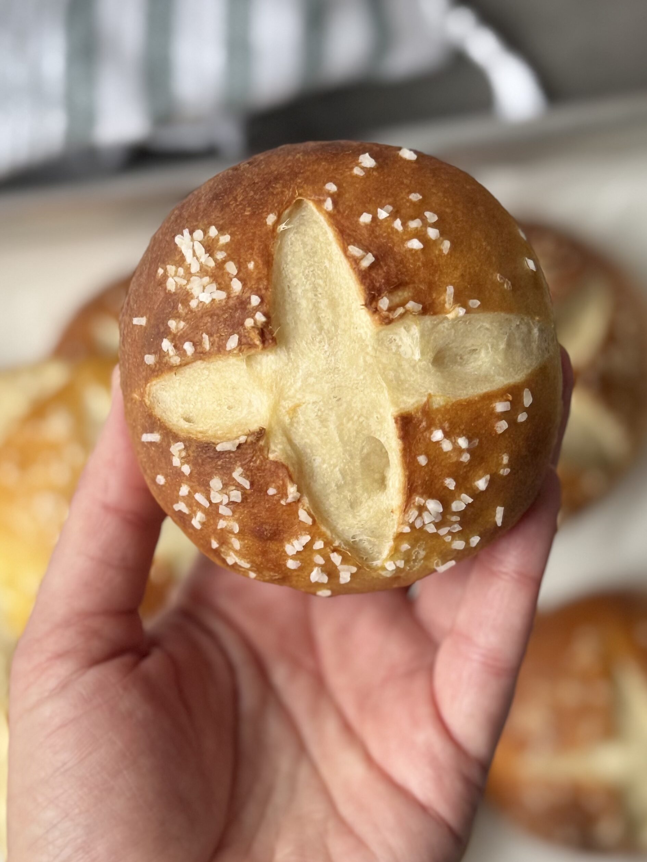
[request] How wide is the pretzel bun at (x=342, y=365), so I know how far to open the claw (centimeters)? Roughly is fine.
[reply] 9 centimeters.
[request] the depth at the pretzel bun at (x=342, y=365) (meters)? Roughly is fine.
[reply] 0.25 meters.
